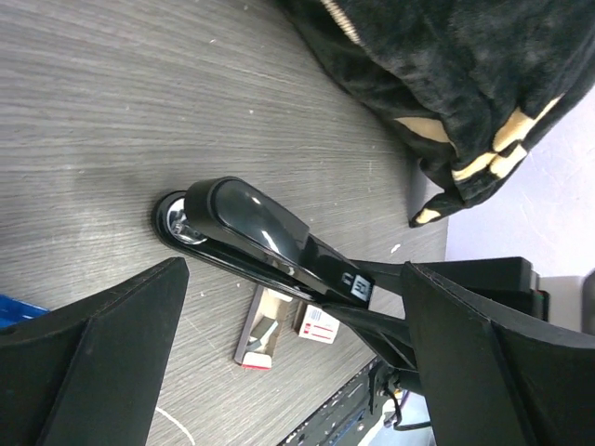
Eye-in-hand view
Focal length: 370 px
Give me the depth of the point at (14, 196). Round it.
6 inches.
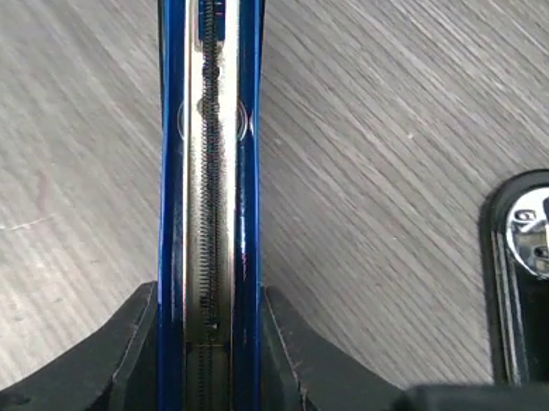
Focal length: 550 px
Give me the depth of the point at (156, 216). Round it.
7 inches.
